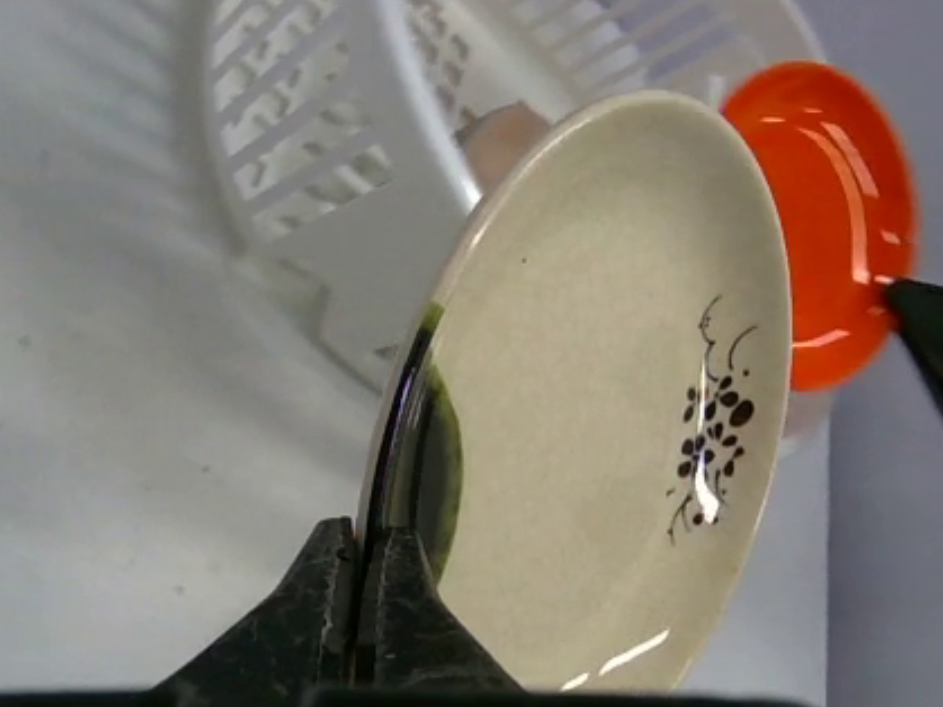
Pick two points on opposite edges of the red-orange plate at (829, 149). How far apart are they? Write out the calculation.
Real size ≈ 14.6 cm
Opposite edges: (796, 62), (871, 357)
Size in pixels = √((871 − 796)² + (357 − 62)²) = 304 px
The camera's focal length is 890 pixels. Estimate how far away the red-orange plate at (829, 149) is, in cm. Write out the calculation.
Distance = focal length × real size / size in pixels = 890 × 14.6 / 304 = 42.7 cm
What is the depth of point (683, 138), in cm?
17.7
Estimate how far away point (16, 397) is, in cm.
35.0
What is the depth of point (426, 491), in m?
0.16
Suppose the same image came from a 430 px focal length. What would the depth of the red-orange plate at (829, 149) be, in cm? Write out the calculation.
Distance = focal length × real size / size in pixels = 430 × 14.6 / 304 = 20.7 cm
